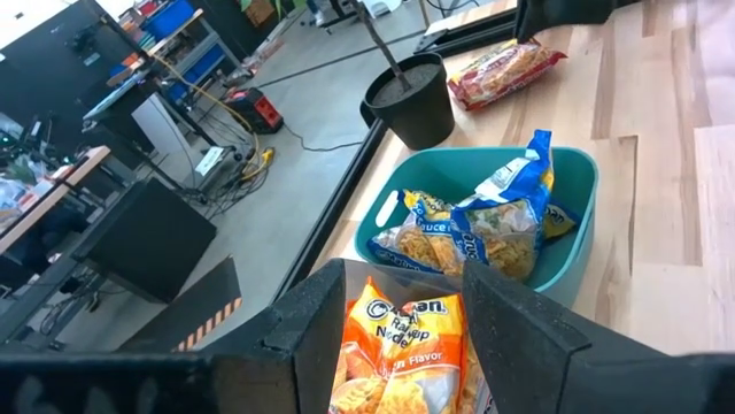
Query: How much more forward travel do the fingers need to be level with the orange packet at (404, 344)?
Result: 5.0 inches
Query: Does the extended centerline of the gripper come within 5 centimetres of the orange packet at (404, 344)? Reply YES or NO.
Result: NO
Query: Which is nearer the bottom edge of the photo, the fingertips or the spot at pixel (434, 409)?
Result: the spot at pixel (434, 409)
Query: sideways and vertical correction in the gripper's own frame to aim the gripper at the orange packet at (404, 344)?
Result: right by 0.6 inches, down by 5.1 inches
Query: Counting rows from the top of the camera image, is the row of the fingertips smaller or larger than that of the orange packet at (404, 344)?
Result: smaller
